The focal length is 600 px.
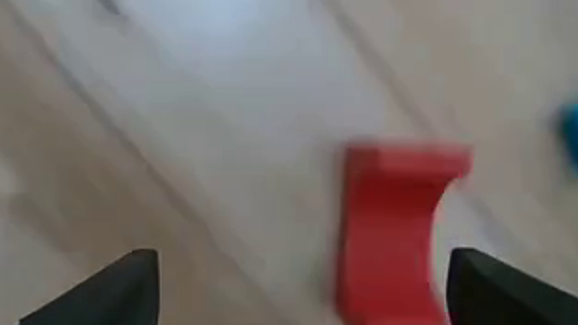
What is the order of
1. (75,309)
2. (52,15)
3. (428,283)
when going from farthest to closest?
(428,283)
(52,15)
(75,309)

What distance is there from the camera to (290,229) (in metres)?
0.21

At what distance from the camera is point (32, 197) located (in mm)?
188

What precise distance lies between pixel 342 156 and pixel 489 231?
0.06m

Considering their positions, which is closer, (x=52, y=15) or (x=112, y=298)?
(x=112, y=298)

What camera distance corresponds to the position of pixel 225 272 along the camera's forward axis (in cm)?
20.3

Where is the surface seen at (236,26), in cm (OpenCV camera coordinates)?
(-1.8, -4.5, 19.9)

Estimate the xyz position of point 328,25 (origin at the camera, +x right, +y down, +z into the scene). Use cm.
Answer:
(1.3, -4.6, 20.6)

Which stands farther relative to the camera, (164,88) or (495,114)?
(495,114)

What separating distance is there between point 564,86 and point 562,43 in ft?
0.05

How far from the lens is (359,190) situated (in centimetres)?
20.6

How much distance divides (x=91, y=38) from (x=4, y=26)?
1.07 inches

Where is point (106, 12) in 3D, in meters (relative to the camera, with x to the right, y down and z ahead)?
(-0.059, -0.048, 0.190)

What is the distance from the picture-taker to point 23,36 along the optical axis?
185 mm

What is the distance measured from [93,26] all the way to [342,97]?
0.09 meters

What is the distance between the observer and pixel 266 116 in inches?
8.00

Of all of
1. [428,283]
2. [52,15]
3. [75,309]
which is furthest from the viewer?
[428,283]

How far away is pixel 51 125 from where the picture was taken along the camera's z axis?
18.8 centimetres

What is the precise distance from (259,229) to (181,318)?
0.132 feet

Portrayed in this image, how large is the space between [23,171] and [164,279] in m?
0.06

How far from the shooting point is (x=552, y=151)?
22.7cm

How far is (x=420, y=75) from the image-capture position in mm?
214

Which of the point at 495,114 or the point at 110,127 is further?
the point at 495,114
